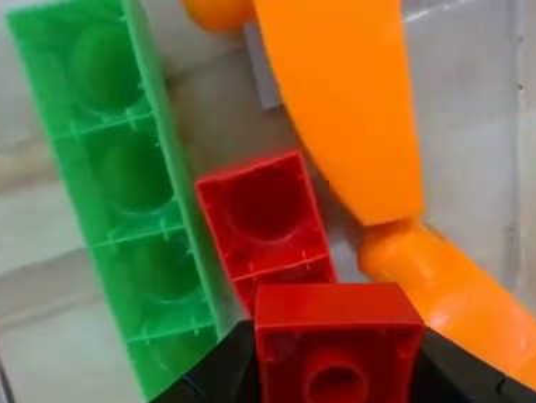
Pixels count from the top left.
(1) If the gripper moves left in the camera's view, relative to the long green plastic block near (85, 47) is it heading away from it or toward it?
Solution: toward it
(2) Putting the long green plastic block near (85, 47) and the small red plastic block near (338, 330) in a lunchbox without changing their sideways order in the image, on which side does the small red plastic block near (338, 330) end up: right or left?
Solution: right
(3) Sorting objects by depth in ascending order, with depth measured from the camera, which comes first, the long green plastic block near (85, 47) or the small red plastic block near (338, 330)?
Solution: the small red plastic block
